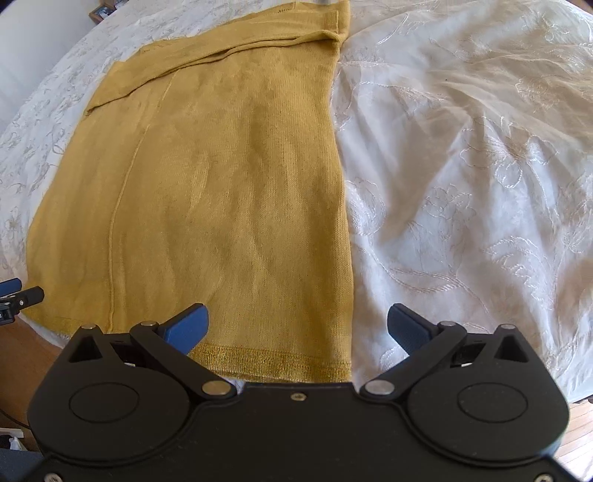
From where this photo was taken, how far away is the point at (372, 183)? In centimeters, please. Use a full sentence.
In this image, the depth of the point at (372, 183) is roughly 18 cm.

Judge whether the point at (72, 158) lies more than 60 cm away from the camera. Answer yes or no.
No

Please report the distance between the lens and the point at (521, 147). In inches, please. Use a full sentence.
In this image, the depth of the point at (521, 147) is roughly 5 in.

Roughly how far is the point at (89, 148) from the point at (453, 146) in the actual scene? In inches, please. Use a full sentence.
From the point at (89, 148) to the point at (453, 146) it is 15 in.

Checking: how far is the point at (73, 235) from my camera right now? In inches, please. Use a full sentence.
Measured from the camera, the point at (73, 235) is 8 in away.

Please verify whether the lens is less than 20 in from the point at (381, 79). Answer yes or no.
Yes

